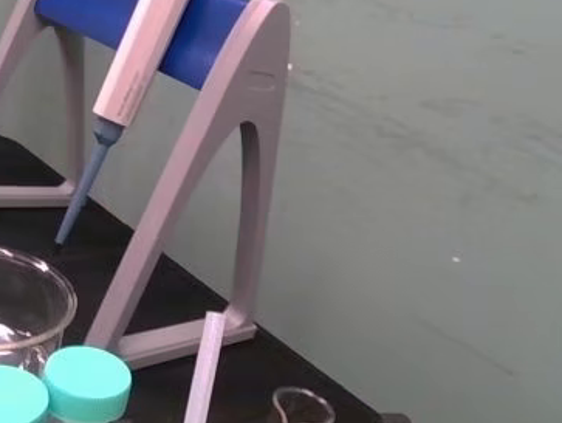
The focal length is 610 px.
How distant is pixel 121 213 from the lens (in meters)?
1.12

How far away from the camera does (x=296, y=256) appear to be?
874mm

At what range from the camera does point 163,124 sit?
3.390 feet

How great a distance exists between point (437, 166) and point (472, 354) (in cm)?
21.9

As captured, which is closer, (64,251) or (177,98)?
(64,251)

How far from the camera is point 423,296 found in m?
0.75

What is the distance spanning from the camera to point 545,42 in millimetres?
651

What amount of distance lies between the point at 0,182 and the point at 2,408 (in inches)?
21.81

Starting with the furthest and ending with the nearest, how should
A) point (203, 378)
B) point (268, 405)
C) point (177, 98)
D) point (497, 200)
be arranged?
1. point (177, 98)
2. point (497, 200)
3. point (268, 405)
4. point (203, 378)

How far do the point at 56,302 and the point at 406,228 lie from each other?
54.0 centimetres

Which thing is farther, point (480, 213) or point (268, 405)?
point (480, 213)

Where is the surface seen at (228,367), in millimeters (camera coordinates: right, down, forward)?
(-43, 126, 486)

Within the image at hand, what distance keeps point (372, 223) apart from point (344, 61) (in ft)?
0.70

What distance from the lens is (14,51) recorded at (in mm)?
561

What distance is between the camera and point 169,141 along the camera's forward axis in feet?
3.35

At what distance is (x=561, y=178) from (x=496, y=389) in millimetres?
242

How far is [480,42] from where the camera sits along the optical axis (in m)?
0.69

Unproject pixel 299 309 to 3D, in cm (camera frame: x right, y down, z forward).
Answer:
(2.5, 13.9, 87.5)

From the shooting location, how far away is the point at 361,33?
31.01 inches

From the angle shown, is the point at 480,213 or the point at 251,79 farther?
the point at 480,213

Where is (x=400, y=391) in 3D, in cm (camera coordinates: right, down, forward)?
(14.8, 22.6, 77.9)

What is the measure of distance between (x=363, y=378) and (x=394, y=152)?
0.979ft

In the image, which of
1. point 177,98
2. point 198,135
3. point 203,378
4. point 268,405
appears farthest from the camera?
point 177,98
